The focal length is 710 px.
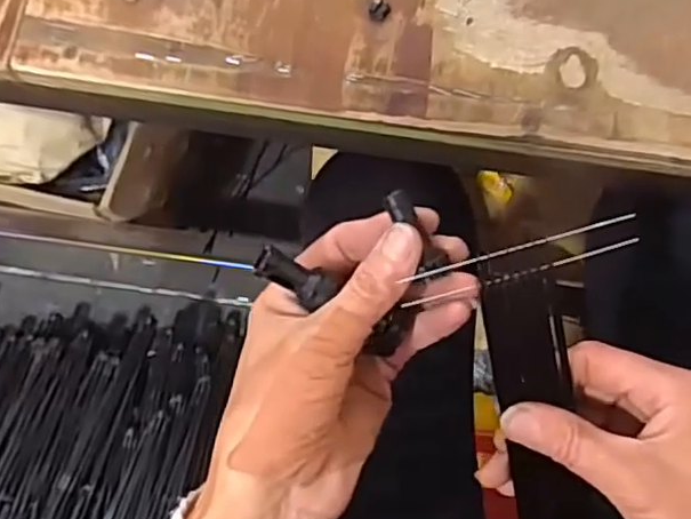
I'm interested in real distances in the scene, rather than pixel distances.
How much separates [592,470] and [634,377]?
0.042 metres

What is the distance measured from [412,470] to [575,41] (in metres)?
0.265

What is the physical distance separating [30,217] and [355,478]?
794 mm

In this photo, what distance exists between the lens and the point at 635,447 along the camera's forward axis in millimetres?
273

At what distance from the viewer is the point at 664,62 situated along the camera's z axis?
1.141ft

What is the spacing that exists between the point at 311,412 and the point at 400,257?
0.218 feet

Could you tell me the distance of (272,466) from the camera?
271 mm

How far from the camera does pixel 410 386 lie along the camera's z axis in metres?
0.442

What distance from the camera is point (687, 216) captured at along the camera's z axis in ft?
1.298

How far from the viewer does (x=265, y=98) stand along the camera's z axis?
370mm

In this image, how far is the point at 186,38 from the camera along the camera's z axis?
380mm

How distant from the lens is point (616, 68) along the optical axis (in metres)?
0.349

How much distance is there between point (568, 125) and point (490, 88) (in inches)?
1.72

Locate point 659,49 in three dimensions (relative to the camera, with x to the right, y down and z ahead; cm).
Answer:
(16.6, -11.0, 34.9)

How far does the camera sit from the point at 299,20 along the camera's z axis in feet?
1.231

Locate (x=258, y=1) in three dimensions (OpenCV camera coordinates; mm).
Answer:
(-40, -132, 380)

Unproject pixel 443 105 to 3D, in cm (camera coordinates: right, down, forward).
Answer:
(5.2, -7.8, 35.7)

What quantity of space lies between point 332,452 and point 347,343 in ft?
0.151
